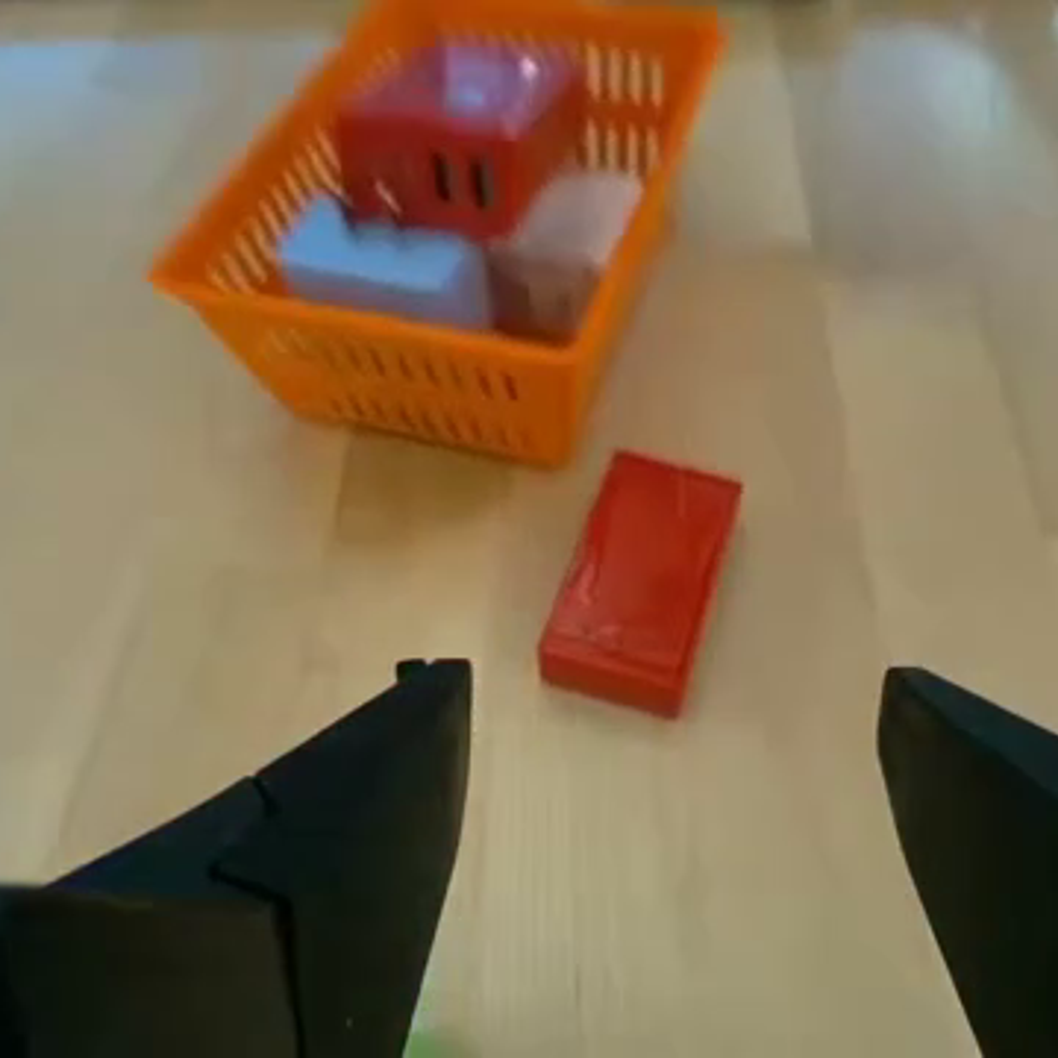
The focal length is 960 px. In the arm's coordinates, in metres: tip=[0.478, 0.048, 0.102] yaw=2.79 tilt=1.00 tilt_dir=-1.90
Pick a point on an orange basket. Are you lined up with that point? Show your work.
Orange basket: pixel (407, 351)
Spot straight below the gripper: (655, 949)
Gap right in the picture ≈ -0.056 m
Gap up in the picture ≈ 0.122 m
Picture right, in the arm's axes = (cos(yaw), sin(yaw)) = (cos(2.79), sin(2.79)) = (-0.939, 0.344)
Picture up, in the arm's axes = (-sin(yaw), cos(yaw)) = (-0.344, -0.939)
Move = gap right × picture right + gap up × picture up = -0.056 × (-0.939, 0.344) + 0.122 × (-0.344, -0.939) = (0.011, -0.134) m
New position = tip + move = (0.478, 0.048) + (0.011, -0.134) = (0.489, -0.086) m
Distance to move = √(0.011² + (-0.134)²) = 0.134 m
Lined up (within 0.02 m)? 0.134 ≥ 0.02, so no
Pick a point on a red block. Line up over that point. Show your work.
Red block: pixel (639, 577)
Spot straight below the gripper: (655, 949)
Gap right in the picture ≈ 0.000 m
Gap up in the picture ≈ 0.080 m
Picture right, in the arm's axes = (cos(yaw), sin(yaw)) = (cos(2.79), sin(2.79)) = (-0.939, 0.344)
Picture up, in the arm's axes = (-sin(yaw), cos(yaw)) = (-0.344, -0.939)
Move = gap right × picture right + gap up × picture up = 0.000 × (-0.939, 0.344) + 0.080 × (-0.344, -0.939) = (-0.028, -0.075) m
New position = tip + move = (0.478, 0.048) + (-0.028, -0.075) = (0.450, -0.027) m
Distance to move = √((-0.028)² + (-0.075)²) = 0.080 m
Lined up already (within 0.02 m)? 0.080 ≥ 0.02, so no
